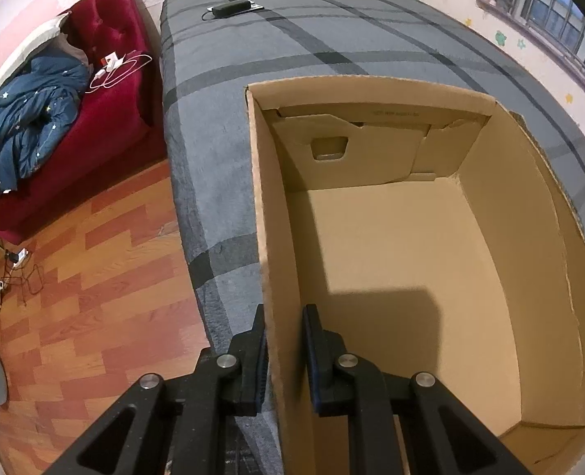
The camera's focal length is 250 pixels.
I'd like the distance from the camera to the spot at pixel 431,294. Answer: Around 18.7 centimetres
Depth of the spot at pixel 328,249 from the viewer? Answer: Around 20.7 centimetres
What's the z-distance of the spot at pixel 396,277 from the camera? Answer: Around 19.5 centimetres
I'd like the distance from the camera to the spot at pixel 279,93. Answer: Around 14.2 centimetres
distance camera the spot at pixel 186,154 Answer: Around 26.5 centimetres
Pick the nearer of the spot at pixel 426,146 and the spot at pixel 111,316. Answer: The spot at pixel 426,146
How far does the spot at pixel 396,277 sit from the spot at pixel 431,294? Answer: Around 3.6 centimetres
